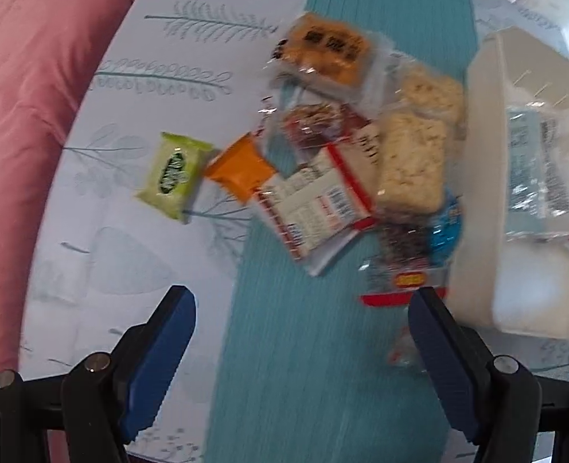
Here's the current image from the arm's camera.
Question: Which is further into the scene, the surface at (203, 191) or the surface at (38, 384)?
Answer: The surface at (203, 191) is deeper.

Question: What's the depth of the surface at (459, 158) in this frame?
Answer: 0.333 m or so.

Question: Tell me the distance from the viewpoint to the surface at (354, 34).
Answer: Looks like 0.301 m.

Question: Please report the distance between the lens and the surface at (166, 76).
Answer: Roughly 0.325 m from the viewpoint.

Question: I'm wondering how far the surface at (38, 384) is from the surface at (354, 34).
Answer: 0.353 m or so.

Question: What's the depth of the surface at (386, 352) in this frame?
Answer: It's 0.298 m away.

